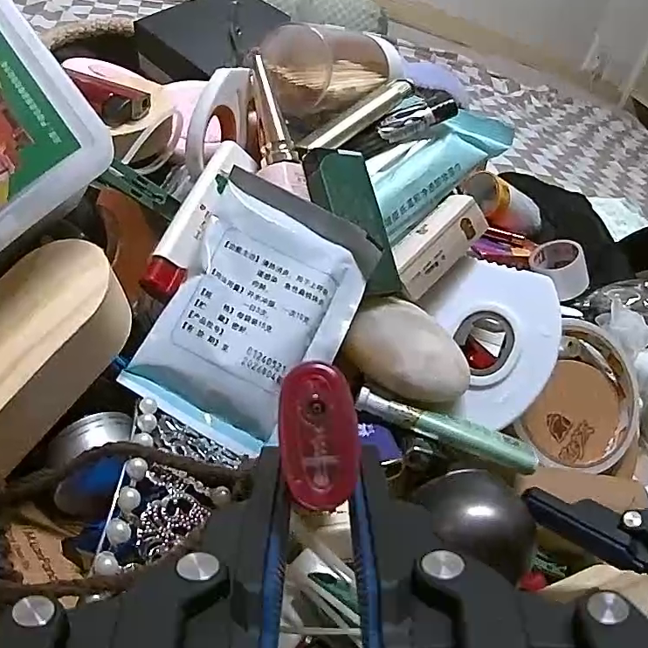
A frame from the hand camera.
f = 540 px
**Working left-to-right across the frame, which of the foil sachet seen at x=259, y=305 and the tape roll gets handled last, the foil sachet seen at x=259, y=305 or the tape roll?**
The tape roll.

**If a robot told to pick up whichever of the tape roll or the flat red packet seen at x=313, y=437 is on the left grabbed the wrong one, which did it grab?**
The tape roll.

